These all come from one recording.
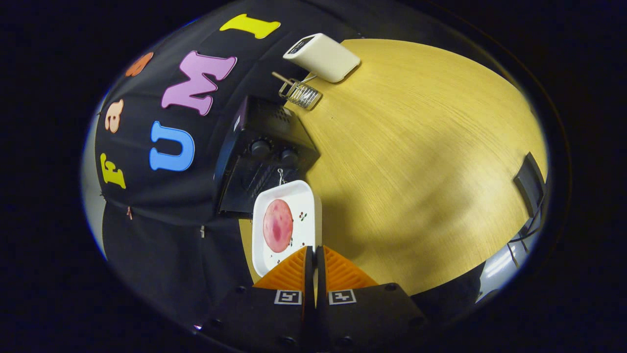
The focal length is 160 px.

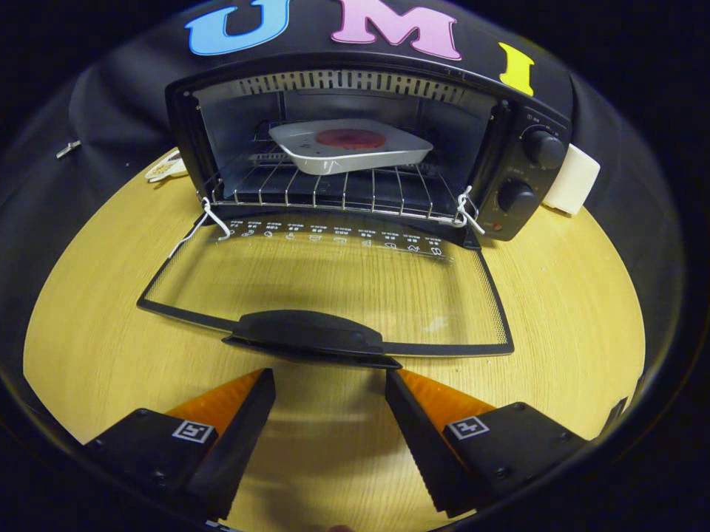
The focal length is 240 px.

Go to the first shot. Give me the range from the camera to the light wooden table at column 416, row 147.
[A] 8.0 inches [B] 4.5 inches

[A]

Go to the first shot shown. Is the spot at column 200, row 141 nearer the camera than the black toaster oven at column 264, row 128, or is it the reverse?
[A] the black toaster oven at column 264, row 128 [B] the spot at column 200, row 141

[A]

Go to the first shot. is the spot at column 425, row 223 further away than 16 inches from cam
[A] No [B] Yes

[A]

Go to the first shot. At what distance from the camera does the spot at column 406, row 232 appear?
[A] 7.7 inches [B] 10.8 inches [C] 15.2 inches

[A]

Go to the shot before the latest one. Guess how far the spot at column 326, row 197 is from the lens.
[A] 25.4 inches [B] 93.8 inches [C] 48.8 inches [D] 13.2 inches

[D]

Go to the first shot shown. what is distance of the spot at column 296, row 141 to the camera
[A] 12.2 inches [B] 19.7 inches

[A]

